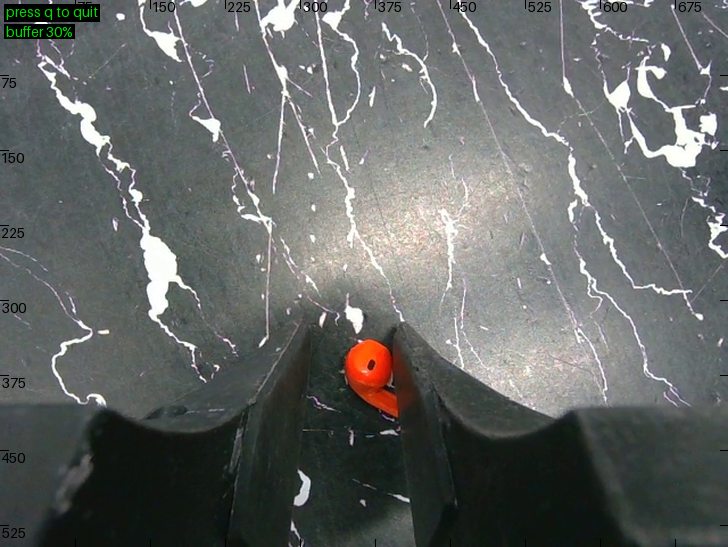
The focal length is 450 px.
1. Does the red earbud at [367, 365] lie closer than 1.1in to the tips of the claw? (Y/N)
Y
